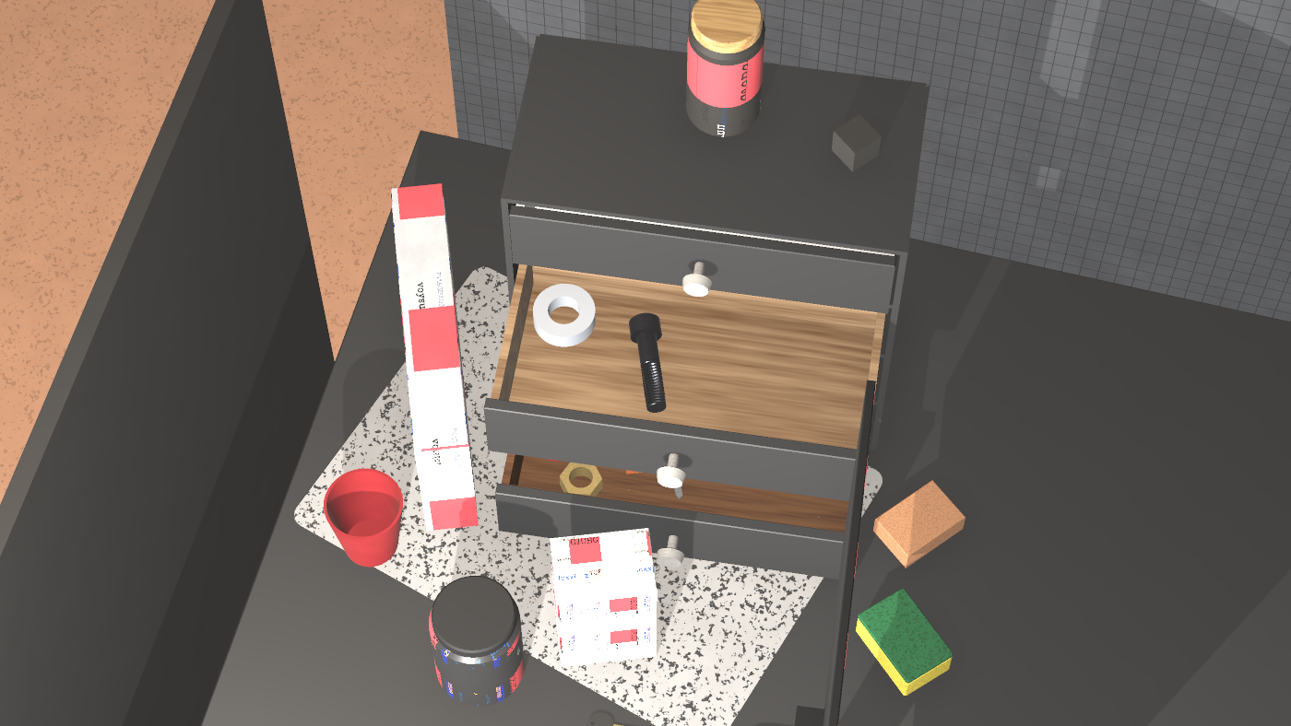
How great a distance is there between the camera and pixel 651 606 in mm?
2621

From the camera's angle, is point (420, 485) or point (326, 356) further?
point (326, 356)

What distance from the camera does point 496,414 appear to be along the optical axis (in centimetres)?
254.9

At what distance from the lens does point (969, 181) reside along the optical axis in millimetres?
3102

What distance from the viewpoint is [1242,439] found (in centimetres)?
285.3

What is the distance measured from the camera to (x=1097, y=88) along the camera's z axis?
2.892 metres

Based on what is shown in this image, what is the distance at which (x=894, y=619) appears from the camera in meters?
2.708

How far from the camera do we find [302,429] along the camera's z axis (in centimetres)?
352.5

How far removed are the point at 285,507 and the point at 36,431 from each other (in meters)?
0.322

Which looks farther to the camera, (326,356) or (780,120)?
(326,356)

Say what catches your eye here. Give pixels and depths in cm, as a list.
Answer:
- jar [725, 65]: 246.3 cm
- box [433, 357]: 269.1 cm

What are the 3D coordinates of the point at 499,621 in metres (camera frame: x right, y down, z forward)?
(-0.141, 0.249, 2.603)

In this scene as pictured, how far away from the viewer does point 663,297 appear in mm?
2694

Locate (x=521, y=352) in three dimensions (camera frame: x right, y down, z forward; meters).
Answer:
(-0.122, -0.010, 2.670)

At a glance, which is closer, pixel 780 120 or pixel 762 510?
pixel 780 120

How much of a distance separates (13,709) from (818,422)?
83.6cm

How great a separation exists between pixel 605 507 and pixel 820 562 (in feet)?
0.740

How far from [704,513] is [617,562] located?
0.140 m
